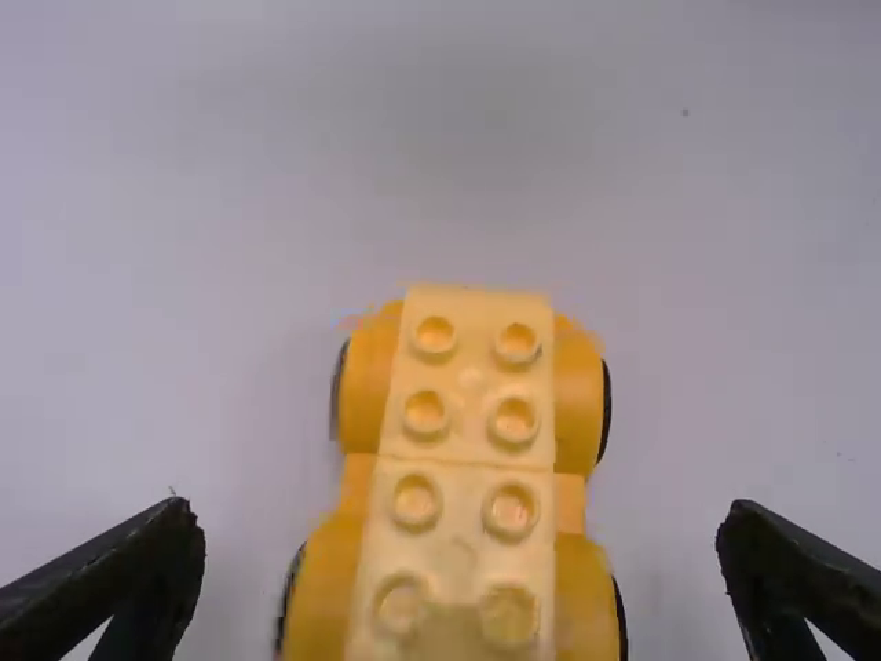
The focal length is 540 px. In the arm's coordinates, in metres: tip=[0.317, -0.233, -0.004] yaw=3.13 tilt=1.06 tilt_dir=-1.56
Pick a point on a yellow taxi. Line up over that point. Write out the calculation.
Yellow taxi: at (468, 415)
Spot straight below the gripper: (454, 530)
Error right in the image ≈ 0.003 m
Error up in the image ≈ 0.019 m
Image right, in the arm's axes = (cos(yaw), sin(yaw)) = (cos(3.13), sin(3.13)) = (-1.000, 0.012)
Image up, in the arm's axes = (-sin(yaw), cos(yaw)) = (-0.012, -1.000)
Move = error right × image right + error up × image up = 0.003 × (-1.000, 0.012) + 0.019 × (-0.012, -1.000) = (-0.003, -0.019) m
Target = tip + move = (0.317, -0.233) + (-0.003, -0.019) = (0.314, -0.252) m
Distance to move = √((-0.003)² + (-0.019)²) = 0.019 m
Lined up before moving (within 0.02 m)? 0.019 < 0.02, so yes
